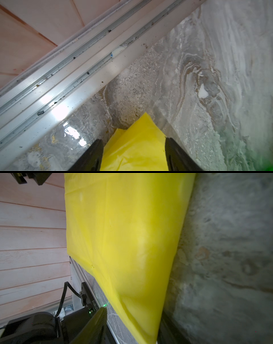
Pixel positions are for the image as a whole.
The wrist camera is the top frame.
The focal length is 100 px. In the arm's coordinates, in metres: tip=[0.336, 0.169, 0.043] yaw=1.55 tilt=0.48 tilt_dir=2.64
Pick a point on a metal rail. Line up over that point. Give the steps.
Metal rail: pixel (74, 74)
Where the gripper would land: (128, 126)
Error right in the image: about -0.071 m
Error up in the image: about 0.065 m
Image right, in the arm's axes = (cos(yaw), sin(yaw)) = (cos(1.55), sin(1.55)) = (0.021, 1.000)
Image up, in the arm's axes = (-sin(yaw), cos(yaw)) = (-1.000, 0.021)
Move = error right * image right + error up * image up = -0.071 * (0.021, 1.000) + 0.065 * (-1.000, 0.021) = (-0.066, -0.070) m
Goal = tip + move = (0.336, 0.169) + (-0.066, -0.070) = (0.270, 0.099) m
Distance to move = sqrt((-0.066)^2 + (-0.070)^2) = 0.096 m
Lined up to begin with (within 0.02 m)? 0.096 >= 0.02, so no
